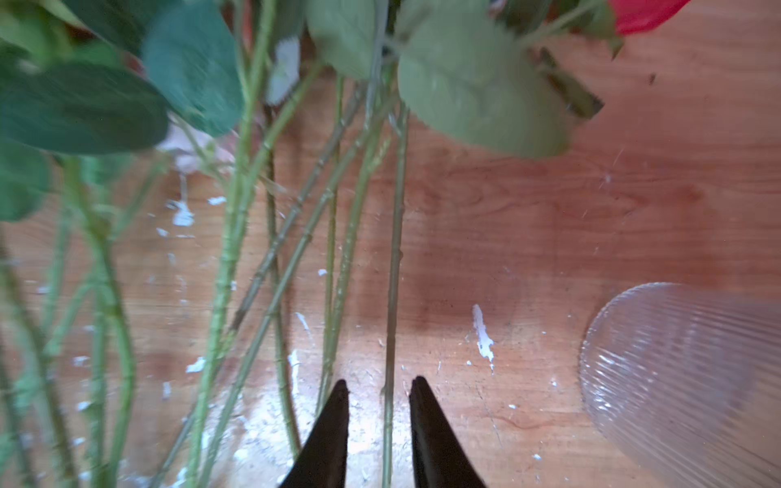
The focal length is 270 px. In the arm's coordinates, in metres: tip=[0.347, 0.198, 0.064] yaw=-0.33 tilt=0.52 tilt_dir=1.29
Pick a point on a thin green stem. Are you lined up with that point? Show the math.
Thin green stem: pixel (386, 470)
Spot straight below the gripper: (382, 341)
Offset right in the image ≈ 0.002 m
Offset up in the image ≈ -0.064 m
Image right, in the arm's axes = (cos(yaw), sin(yaw)) = (cos(-0.33), sin(-0.33)) = (0.946, -0.324)
Image up, in the arm's axes = (-sin(yaw), cos(yaw)) = (0.324, 0.946)
Move = offset right · image right + offset up · image up = 0.002 · (0.946, -0.324) + (-0.064) · (0.324, 0.946) = (-0.019, -0.061) m
Target = tip + move = (0.347, 0.198) + (-0.019, -0.061) = (0.328, 0.137) m
Length of the move = √((-0.019)² + (-0.061)²) = 0.064 m
Lined up (within 0.02 m)? 0.064 ≥ 0.02, so no
